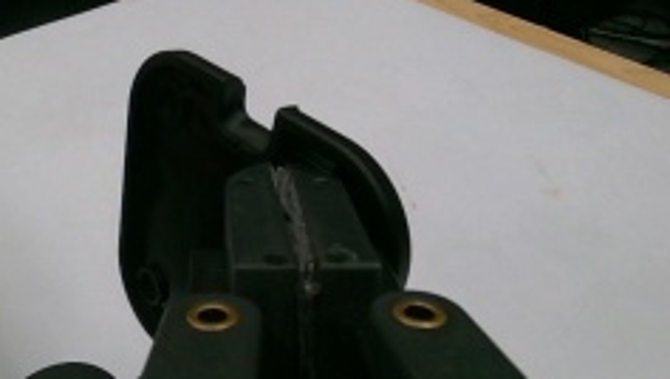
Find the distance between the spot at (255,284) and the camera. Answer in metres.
about 0.077 metres

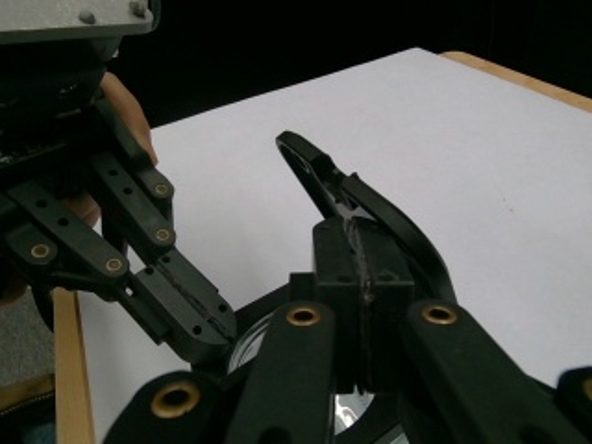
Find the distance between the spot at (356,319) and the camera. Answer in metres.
about 0.078 metres

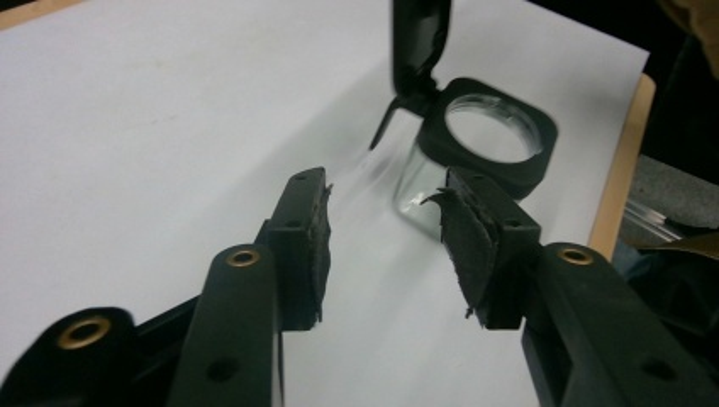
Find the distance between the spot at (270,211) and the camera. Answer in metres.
about 0.254 metres

